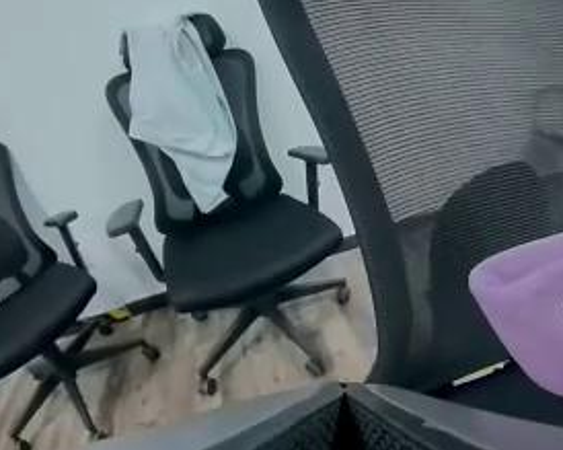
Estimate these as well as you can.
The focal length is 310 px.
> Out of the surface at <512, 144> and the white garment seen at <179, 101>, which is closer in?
The surface at <512, 144>, it seems.
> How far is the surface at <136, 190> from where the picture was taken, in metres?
The depth is 1.227 m.
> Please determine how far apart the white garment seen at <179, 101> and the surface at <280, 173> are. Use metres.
Somewhere around 0.470 m.
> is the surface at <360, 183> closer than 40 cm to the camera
Yep
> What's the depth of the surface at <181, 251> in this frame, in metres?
Depth: 0.940 m.
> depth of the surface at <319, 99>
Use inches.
It's 9.4 in away.
